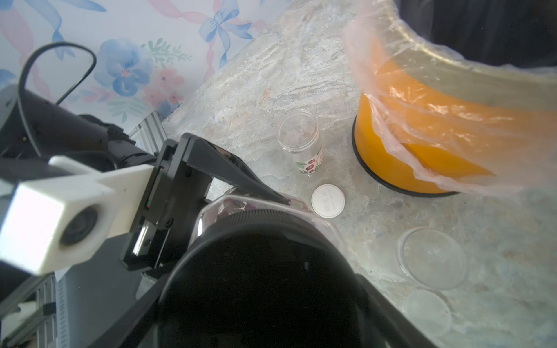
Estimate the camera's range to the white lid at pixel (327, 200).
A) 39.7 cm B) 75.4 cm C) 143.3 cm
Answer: A)
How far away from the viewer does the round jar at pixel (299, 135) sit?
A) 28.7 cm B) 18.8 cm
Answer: A)
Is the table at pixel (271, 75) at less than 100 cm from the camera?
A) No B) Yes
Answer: B)
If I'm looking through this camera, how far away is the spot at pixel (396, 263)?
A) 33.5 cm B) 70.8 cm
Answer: A)
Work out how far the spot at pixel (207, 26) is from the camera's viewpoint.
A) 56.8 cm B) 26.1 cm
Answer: A)
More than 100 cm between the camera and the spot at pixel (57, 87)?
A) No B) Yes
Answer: A)
